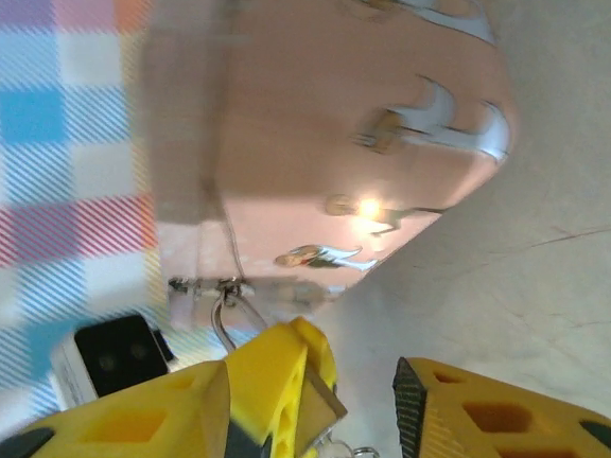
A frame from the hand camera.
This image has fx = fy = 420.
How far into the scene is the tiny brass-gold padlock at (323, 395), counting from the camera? 6.2 inches.
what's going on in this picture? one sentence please a yellow gripper is at a small brass-coloured padlock hooked to the zipper of a pink case with printed figures, next to a colourful checked cloth on a grey surface.
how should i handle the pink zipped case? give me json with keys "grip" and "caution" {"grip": "hold the body of the case gently from its sides", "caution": "don't pull on the zipper or the metal loop hooked to it"}
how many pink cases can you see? there's just one pink case.
